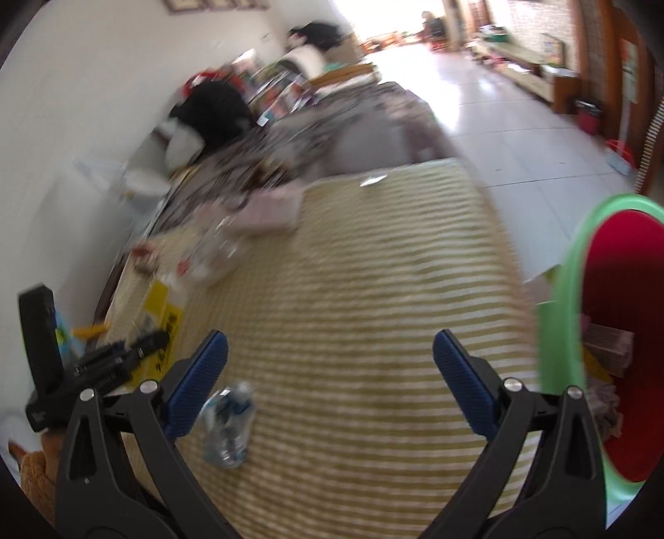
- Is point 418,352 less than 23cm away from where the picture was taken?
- yes
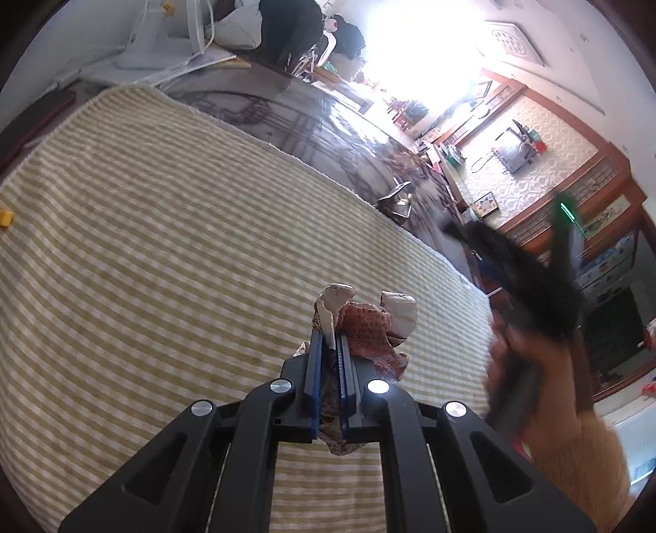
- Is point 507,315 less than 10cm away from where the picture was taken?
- no
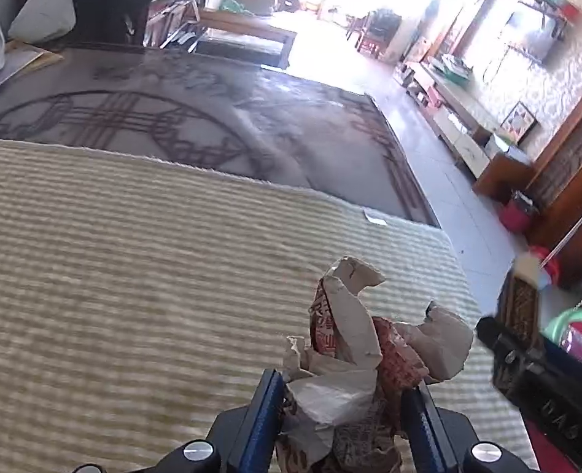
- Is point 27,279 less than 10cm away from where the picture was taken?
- no
